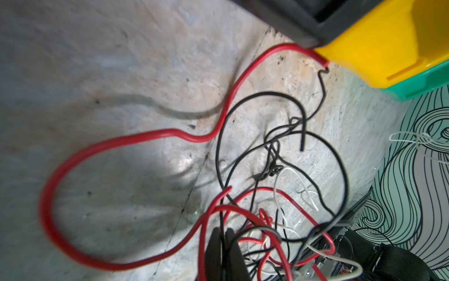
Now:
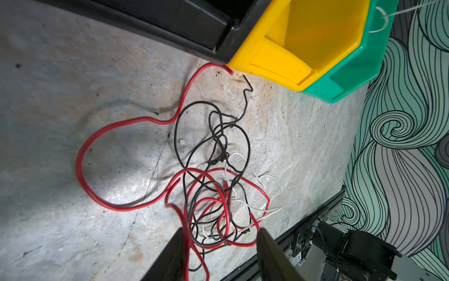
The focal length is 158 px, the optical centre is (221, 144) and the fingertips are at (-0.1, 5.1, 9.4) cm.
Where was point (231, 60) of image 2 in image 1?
[332, 42]
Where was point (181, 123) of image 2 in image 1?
[224, 137]
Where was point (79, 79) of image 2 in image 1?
[60, 73]
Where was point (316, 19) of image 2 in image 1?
out of view
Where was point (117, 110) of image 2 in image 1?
[132, 127]
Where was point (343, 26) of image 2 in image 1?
out of view
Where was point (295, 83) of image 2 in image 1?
[385, 77]
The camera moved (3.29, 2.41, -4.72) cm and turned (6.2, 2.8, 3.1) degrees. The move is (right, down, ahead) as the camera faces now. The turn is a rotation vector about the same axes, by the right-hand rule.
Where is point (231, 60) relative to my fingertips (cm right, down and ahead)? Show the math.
Match in image 1: (332, 42)
Lens distortion: small
With the camera's turn undone = (332, 42) rotated by (-6.2, -2.8, -3.1) degrees = (310, 62)
Shift in x = 310 − 231 = 79 px
Pixels from centre = 310 − 221 = 89 px
Depth = (focal length × move right − pixels from centre × move ahead) / shift = (158 × 3.29 − 89 × (-4.72)) / 79 = (519.82 − (-420.08)) / 79 = 939.9 / 79 = 11.9 cm
Right of the camera ≈ 0.8 cm
Down from the camera ≈ -6.0 cm
Offset = (right, down, depth) − fingertips = (0.8, -6.0, 11.9) − (-0.1, 5.1, 9.4) = (0.9, -11.1, 2.5) cm
Between the fingers? no
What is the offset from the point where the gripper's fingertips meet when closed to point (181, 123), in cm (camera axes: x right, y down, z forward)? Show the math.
Match in image 1: (224, 137)
Lens distortion: small
With the camera's turn undone = (224, 137) rotated by (-6.2, -2.8, -3.1) degrees = (216, 154)
Shift in x = 216 − 181 = 35 px
Pixels from centre = 216 − 221 = -5 px
Depth = (focal length × move right − pixels from centre × move ahead) / shift = (158 × 3.29 − (-5) × (-4.72)) / 35 = (519.82 − 23.6) / 35 = 496.22 / 35 = 14.2 cm
Right of the camera = (x − centre x) × depth / focal length = (181 − 221) × 14.2 / 158 = -3.6 cm
Down from the camera = (y − centre y) × depth / focal length = (123 − 144) × 14.2 / 158 = -1.9 cm
Offset = (right, down, depth) − fingertips = (-3.6, -1.9, 14.2) − (-0.1, 5.1, 9.4) = (-3.5, -7.0, 4.8) cm
Between the fingers? no
